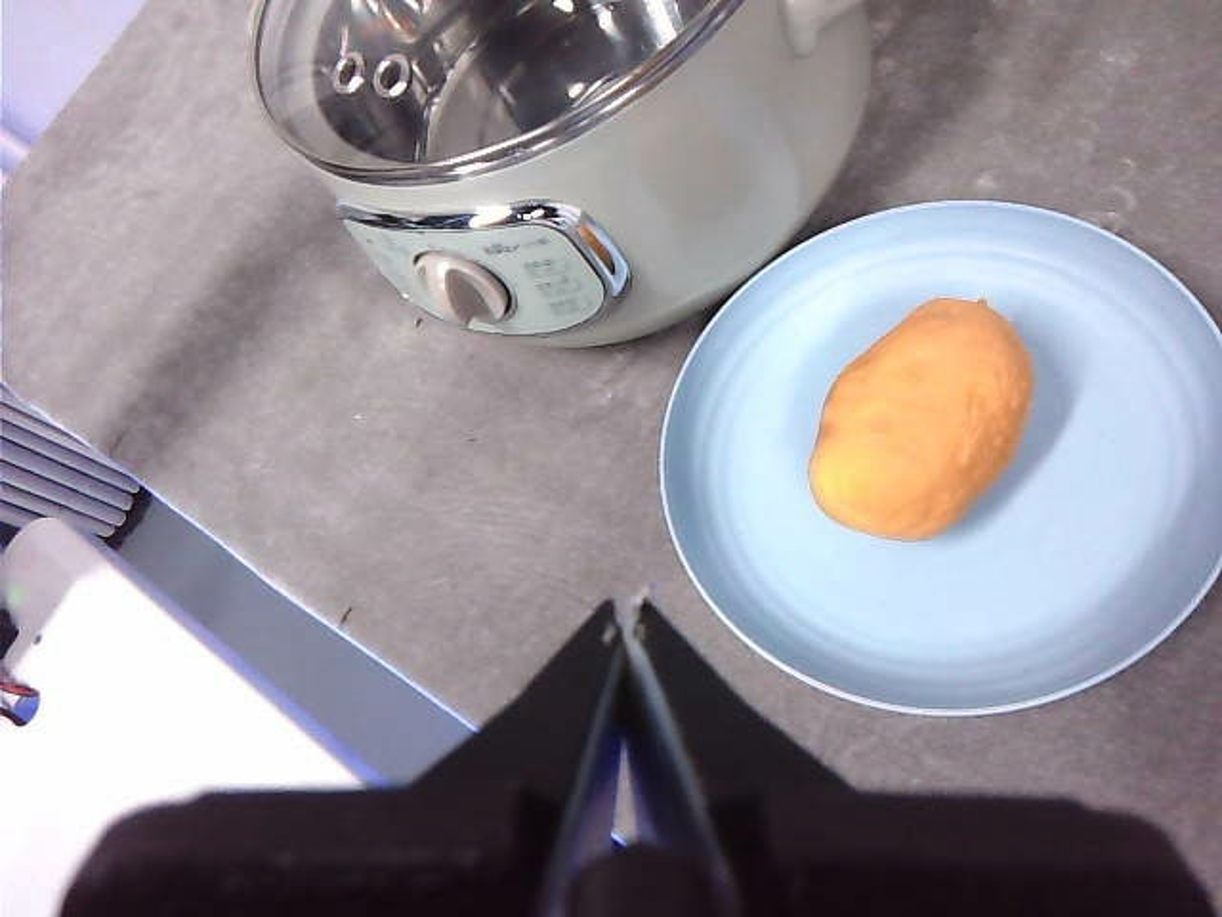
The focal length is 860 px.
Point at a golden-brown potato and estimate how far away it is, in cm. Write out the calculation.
Pixel: (921, 417)
Edges: (833, 519), (1012, 326)
Size in the image = √((1012 − 833)² + (519 − 326)²) = 263 px
Actual size ≈ 8.9 cm
Depth = focal length × actual size / size in the image = 860 × 8.9 / 263 = 29.1 cm
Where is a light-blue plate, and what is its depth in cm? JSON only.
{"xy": [1070, 612], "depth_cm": 29.1}
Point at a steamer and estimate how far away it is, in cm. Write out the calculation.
Pixel: (747, 172)
Edges: (316, 173), (837, 173)
Size in the image = 837 − 316 = 521 px
Actual size ≈ 20.8 cm
Depth = focal length × actual size / size in the image = 860 × 20.8 / 521 = 34.3 cm
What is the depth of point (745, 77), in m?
0.298
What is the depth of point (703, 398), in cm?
36.2
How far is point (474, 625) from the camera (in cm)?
37.8
